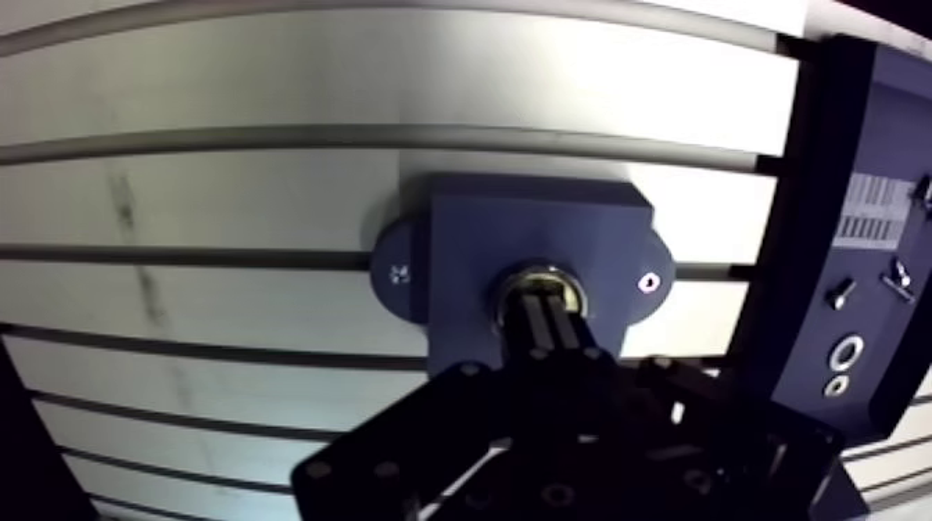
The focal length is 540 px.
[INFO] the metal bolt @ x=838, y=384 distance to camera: 236 mm
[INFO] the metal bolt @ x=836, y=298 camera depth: 201 mm
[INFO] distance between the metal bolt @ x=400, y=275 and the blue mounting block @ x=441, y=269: 22 mm
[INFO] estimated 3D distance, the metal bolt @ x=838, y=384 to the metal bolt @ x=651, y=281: 159 mm
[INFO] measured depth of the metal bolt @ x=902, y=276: 195 mm
